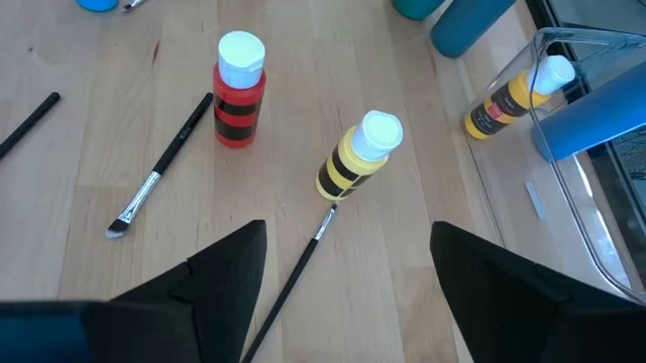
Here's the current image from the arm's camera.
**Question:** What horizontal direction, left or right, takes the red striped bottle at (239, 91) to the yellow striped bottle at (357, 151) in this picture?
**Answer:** Right

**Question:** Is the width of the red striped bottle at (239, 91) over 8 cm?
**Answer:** No

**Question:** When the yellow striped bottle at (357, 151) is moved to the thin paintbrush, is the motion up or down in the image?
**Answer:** Down

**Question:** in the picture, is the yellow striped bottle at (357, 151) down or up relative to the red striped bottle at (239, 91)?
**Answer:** Down

